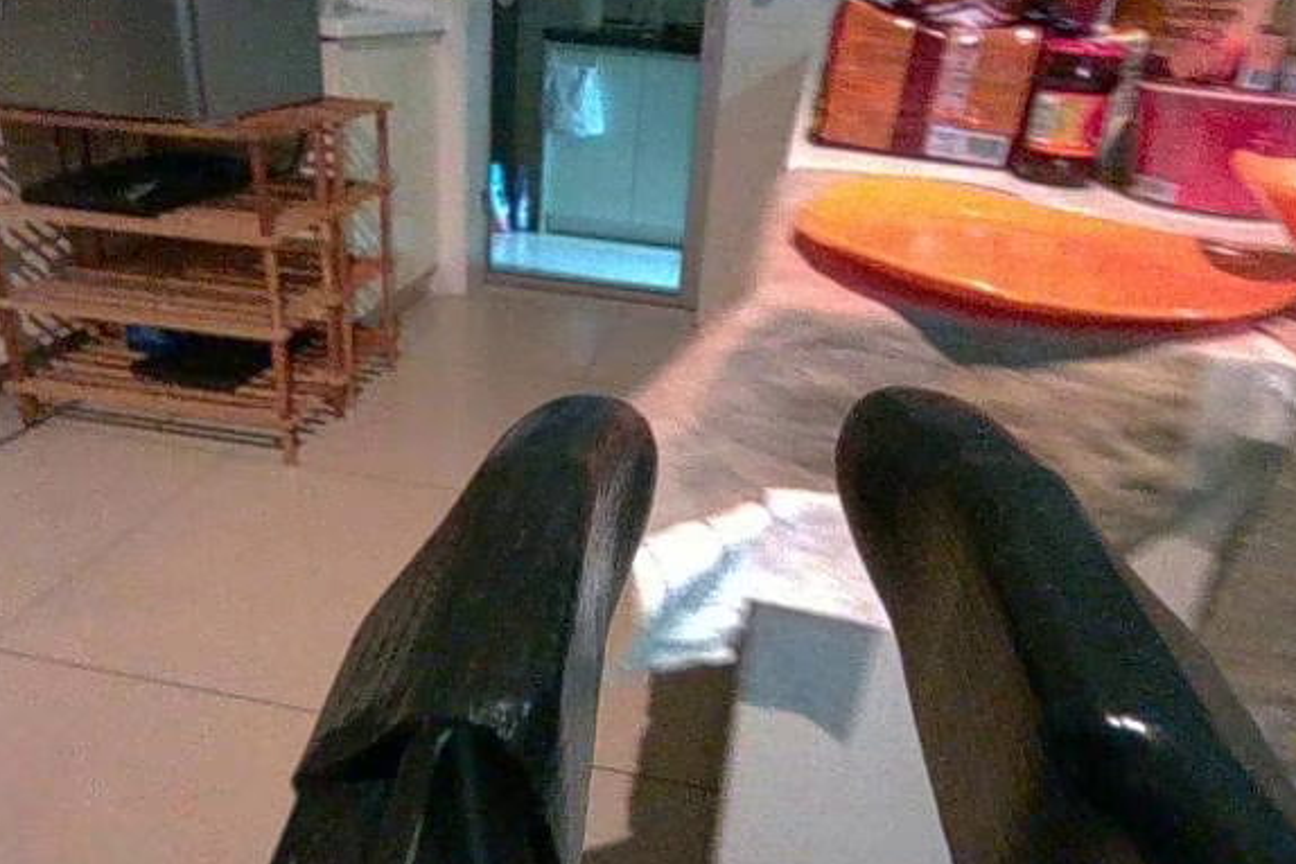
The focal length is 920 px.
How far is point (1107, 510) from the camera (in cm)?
37.0
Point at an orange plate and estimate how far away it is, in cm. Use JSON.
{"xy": [976, 244], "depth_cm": 47.7}
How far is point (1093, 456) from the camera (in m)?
0.364
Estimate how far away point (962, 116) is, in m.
0.726
